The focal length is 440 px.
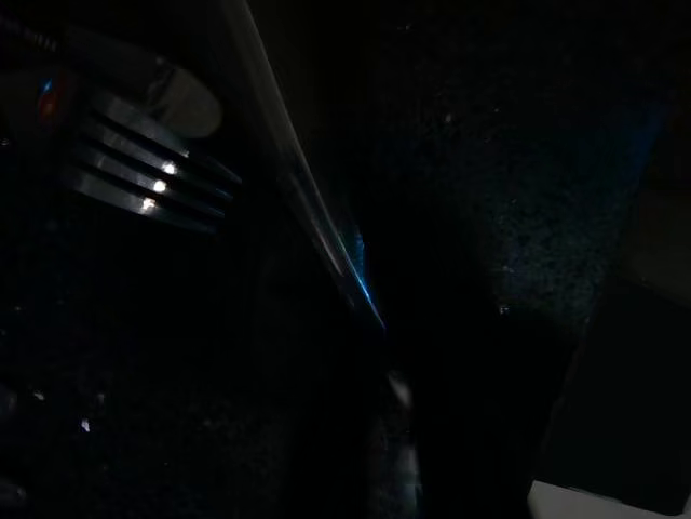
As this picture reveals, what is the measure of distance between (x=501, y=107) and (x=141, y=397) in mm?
120

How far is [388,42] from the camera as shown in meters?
0.095

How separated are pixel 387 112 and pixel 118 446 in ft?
0.386

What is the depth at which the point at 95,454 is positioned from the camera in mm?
127

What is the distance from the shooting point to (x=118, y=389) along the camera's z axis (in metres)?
0.124

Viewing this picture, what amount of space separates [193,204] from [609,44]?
0.103 metres

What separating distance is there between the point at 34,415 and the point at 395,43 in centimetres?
14.2

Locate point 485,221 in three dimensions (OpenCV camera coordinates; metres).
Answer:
(0.035, -0.010, 0.112)

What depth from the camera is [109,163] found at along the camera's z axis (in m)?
0.107

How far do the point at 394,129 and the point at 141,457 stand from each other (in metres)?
0.114

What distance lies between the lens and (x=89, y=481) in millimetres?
129

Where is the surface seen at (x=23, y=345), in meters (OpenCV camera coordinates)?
(-0.090, 0.024, 0.123)

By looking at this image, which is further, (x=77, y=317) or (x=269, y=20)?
(x=77, y=317)

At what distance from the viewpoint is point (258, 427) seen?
0.116 meters

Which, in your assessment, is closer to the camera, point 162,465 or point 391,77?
point 391,77

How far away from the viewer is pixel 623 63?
9.9 cm

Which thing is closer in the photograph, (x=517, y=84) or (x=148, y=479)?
(x=517, y=84)

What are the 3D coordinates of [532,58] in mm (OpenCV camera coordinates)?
(41, -44, 97)

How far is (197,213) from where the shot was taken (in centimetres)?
10.8

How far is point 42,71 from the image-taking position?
0.103 meters
